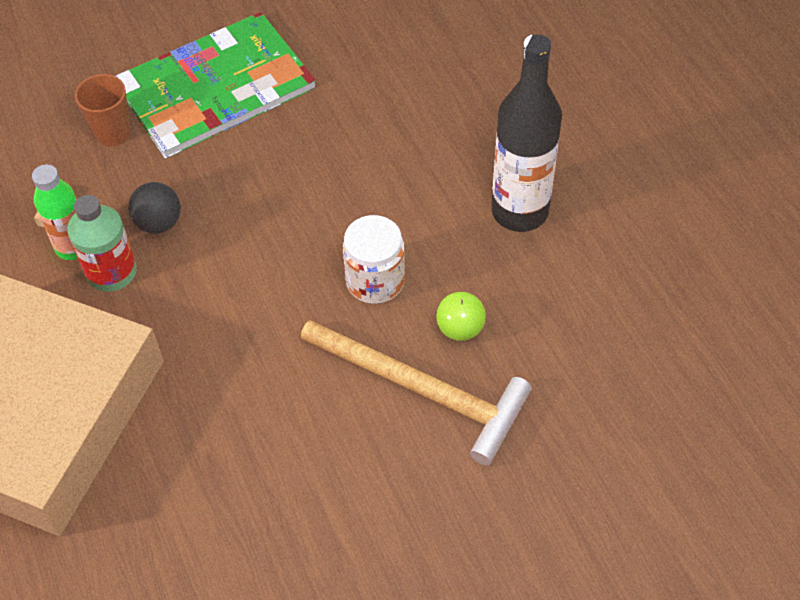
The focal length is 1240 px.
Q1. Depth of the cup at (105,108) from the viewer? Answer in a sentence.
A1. From the viewpoint of this photo, the cup at (105,108) is 1.70 m away.

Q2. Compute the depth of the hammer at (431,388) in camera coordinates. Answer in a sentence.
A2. The estimated depth of the hammer at (431,388) from the camera is 1.45 m.

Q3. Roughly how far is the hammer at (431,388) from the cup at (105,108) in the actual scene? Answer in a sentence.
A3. From the hammer at (431,388) to the cup at (105,108) it is 0.63 m.

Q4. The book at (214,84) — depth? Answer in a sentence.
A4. The image puts the book at (214,84) at a depth of 1.74 m.

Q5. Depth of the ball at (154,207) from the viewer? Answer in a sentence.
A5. The z-distance from the camera to the ball at (154,207) is 1.56 m.

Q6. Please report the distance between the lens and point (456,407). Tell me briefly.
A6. Point (456,407) sits 1.45 m from the camera.

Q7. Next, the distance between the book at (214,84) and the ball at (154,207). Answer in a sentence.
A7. The vector from the book at (214,84) to the ball at (154,207) has a length of 0.26 m.

